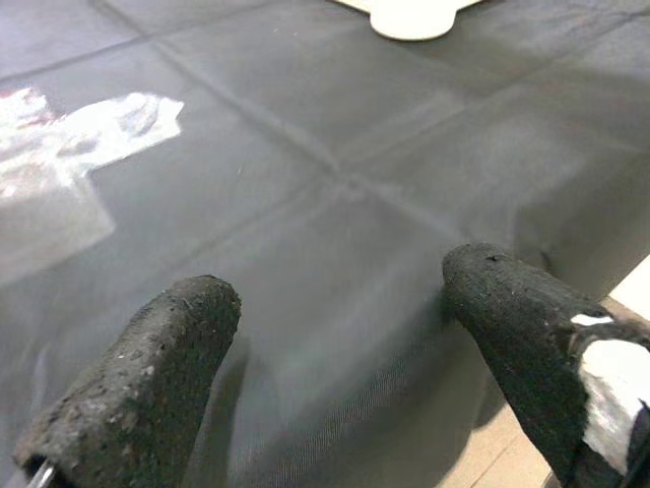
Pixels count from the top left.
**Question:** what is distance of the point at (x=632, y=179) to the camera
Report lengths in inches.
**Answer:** 6.6in

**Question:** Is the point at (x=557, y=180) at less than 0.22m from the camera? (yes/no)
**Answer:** yes

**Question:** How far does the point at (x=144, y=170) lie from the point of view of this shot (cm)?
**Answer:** 18.0cm

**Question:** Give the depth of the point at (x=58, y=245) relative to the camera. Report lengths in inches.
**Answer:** 6.0in

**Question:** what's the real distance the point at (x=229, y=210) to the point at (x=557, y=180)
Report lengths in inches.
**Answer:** 5.3in

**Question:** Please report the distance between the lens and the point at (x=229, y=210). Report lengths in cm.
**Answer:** 16.1cm

